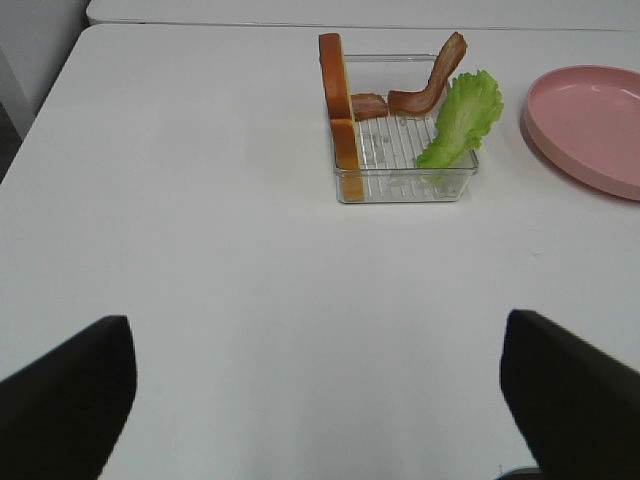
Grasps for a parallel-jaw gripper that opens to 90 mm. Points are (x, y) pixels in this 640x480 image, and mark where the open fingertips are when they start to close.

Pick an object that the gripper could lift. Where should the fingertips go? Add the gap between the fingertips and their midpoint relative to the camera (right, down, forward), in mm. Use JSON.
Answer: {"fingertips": [[301, 116], [374, 112]], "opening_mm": 65, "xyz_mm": [18, -91, 436]}

